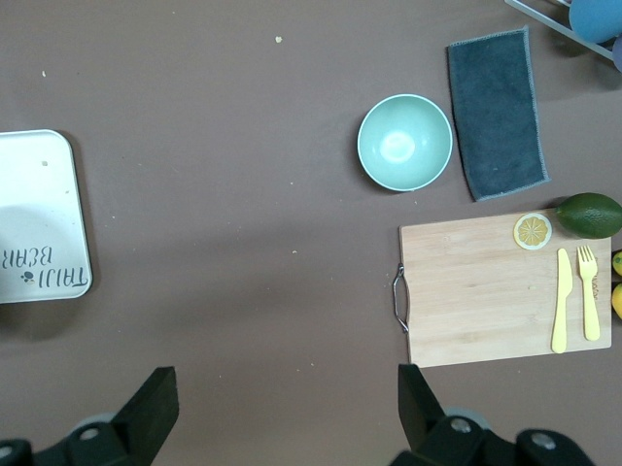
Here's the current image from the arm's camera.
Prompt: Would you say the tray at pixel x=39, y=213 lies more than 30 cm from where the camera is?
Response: yep

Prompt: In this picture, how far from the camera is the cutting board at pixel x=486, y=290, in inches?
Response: 23.6 in from the camera.

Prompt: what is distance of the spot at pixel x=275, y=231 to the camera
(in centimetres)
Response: It's roughly 59.4 cm from the lens.

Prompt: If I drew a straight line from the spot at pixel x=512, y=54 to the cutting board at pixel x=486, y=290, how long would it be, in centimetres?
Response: It's about 36.1 cm.

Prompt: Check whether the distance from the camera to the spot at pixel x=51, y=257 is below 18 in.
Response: nope

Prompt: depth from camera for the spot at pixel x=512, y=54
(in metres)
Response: It's about 0.554 m away.

